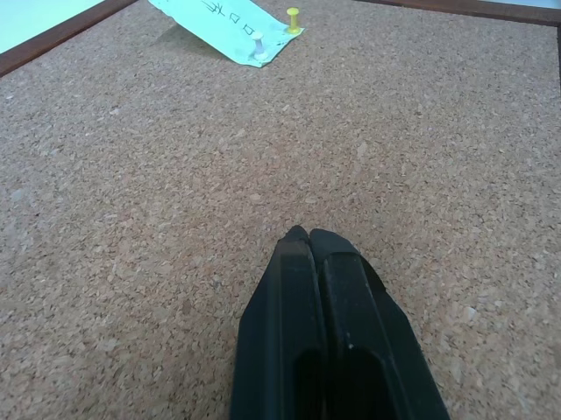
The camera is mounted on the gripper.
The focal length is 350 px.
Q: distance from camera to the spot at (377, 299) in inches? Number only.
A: 2.9
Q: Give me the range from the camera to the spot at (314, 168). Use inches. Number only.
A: 5.1
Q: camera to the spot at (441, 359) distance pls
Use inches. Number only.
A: 3.4
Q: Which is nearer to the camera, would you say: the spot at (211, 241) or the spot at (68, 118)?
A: spot at (211, 241)
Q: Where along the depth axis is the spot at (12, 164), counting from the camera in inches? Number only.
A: 5.4
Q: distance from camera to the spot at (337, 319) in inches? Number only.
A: 2.5
